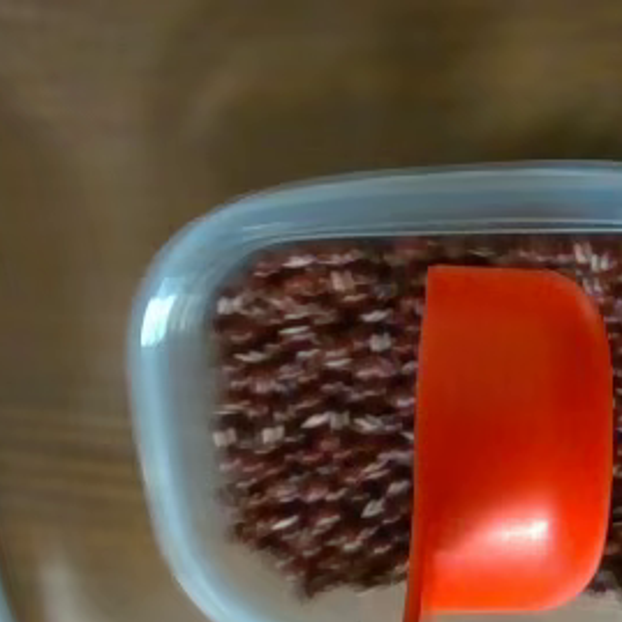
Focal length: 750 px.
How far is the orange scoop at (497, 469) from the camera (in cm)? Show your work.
Real span ~ 2.7 cm
Edge pixels: (414, 464), (610, 476)
Span in the image = sqrt((610 - 414)**2 + (476 - 464)**2) = 196 px
Distance = focal length * real span / span in the image = 750 * 2.7 / 196 = 10.3 cm
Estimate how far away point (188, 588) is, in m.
0.191
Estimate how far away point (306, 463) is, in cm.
19.5
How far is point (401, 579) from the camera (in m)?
0.201
